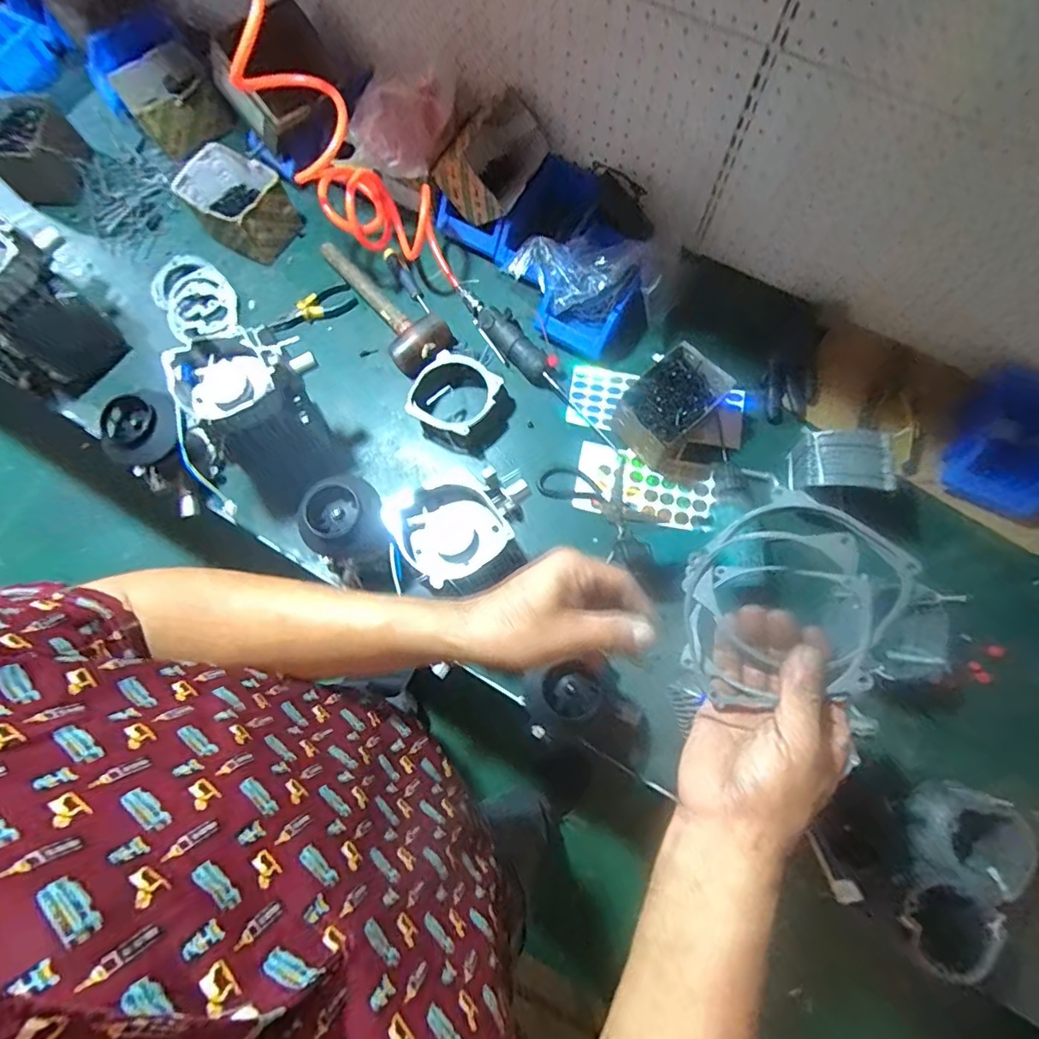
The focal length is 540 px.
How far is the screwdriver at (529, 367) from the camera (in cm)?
83.5
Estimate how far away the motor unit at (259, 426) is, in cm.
74.9
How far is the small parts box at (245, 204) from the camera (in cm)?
89.0
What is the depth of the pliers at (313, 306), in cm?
88.3
